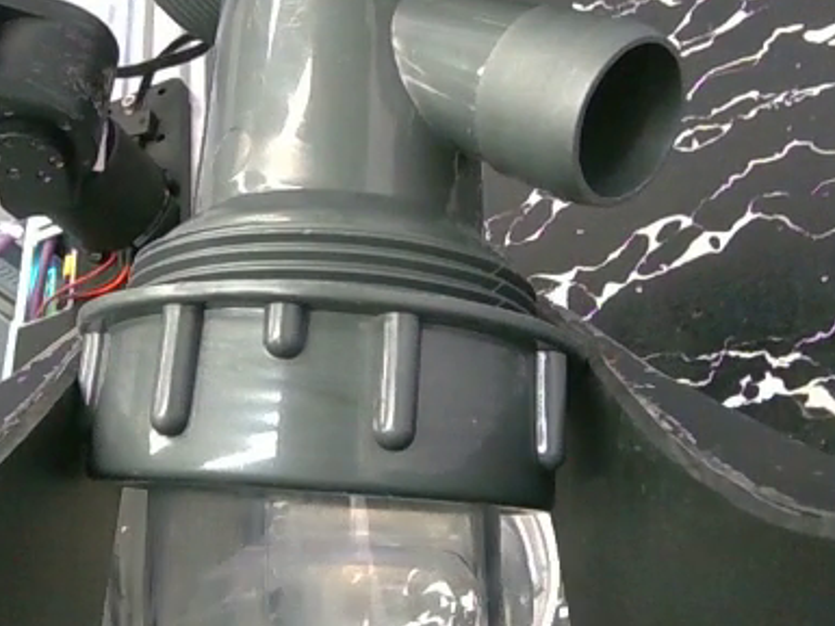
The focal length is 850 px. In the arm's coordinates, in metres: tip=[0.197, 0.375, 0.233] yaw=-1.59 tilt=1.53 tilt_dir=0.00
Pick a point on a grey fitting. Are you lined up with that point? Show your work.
Grey fitting: at (567, 98)
Spot straight below the gripper: (341, 316)
Offset right in the image ≈ 0.046 m
Offset up in the image ≈ -0.007 m, after correcting for the viewing angle (in raw pixels, the point is above the landing spot)
Image right, in the arm's axes = (cos(yaw), sin(yaw)) = (cos(-1.59), sin(-1.59)) = (-0.019, -1.000)
Image up, in the arm's axes = (-sin(yaw), cos(yaw)) = (1.000, -0.019)
Move = offset right * image right + offset up * image up = 0.046 * (-0.019, -1.000) + (-0.007) * (1.000, -0.019) = (-0.008, -0.046) m
Target = tip + move = (0.197, 0.375) + (-0.008, -0.046) = (0.189, 0.329) m
Length of the move = sqrt((-0.008)^2 + (-0.046)^2) = 0.047 m
Lined up (within 0.02 m)? 0.047 >= 0.02, so no
